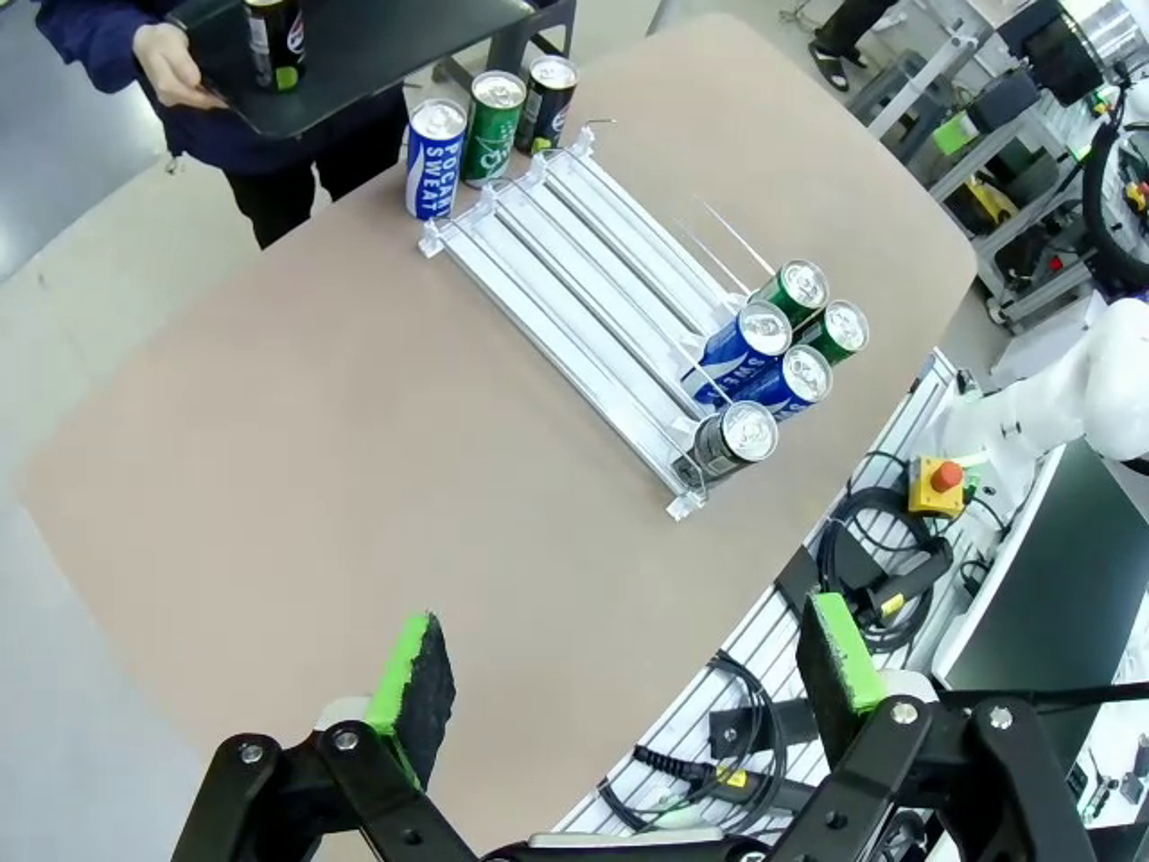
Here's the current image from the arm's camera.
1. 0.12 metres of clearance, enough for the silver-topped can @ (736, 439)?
yes
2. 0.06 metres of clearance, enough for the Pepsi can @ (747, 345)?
yes
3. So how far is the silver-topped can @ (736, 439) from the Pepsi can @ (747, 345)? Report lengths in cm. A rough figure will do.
8
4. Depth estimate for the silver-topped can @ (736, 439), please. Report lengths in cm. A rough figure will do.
52
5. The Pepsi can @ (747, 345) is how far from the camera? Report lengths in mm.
534
